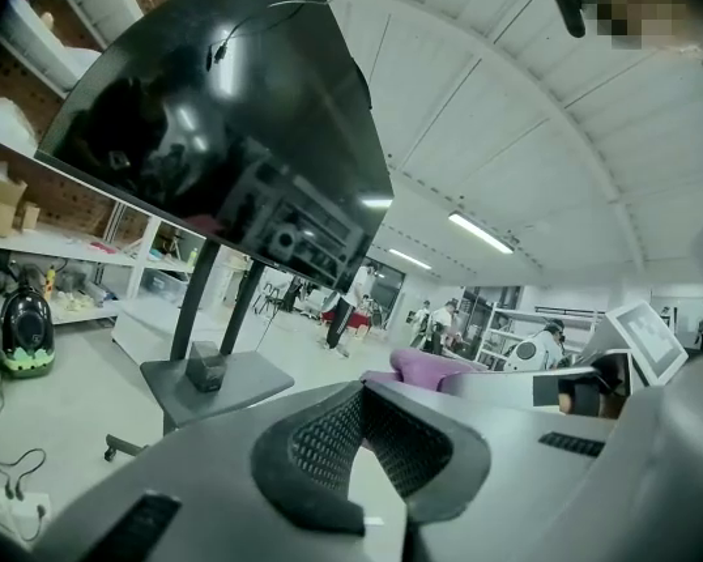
From the camera's point of view, how much farther is pixel column 405, row 207 than pixel column 302, row 371? Use a full sentence.

Depth-wise, pixel column 405, row 207 exceeds pixel column 302, row 371 by 1.22 meters.

By how much does the camera's distance to pixel column 518, row 277 exceed its distance to pixel column 286, row 213? Use a full sentence.

From the camera, pixel column 518, row 277 is more distant than pixel column 286, row 213 by 3.07 meters.

Depth estimate for pixel column 366, row 363, please. Use a full sentence.

In this image, the depth of pixel column 366, row 363 is roughly 3.33 meters.

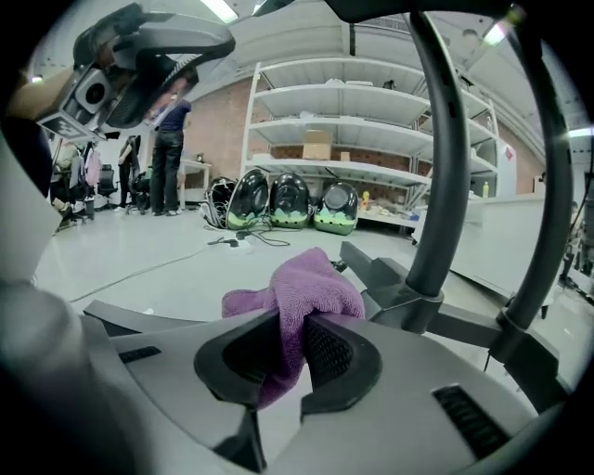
By how much does the camera's distance to pixel column 391, row 186 exceed its distance to pixel column 218, row 279? Use a full sentence.

From the camera, pixel column 391, row 186 is more distant than pixel column 218, row 279 by 1.25 meters.

Depth estimate for pixel column 178, row 145, please. Use a full sentence.

In this image, the depth of pixel column 178, row 145 is roughly 1.14 meters.

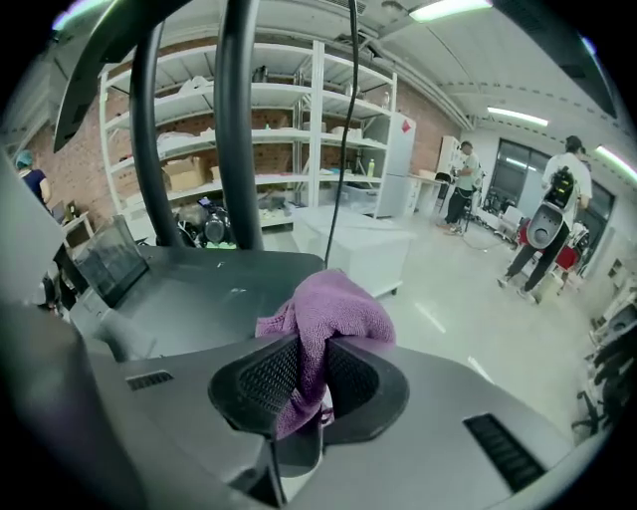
Depth estimate for pixel column 367, row 240, please. Use a full sentence.

In this image, the depth of pixel column 367, row 240 is roughly 0.73 meters.

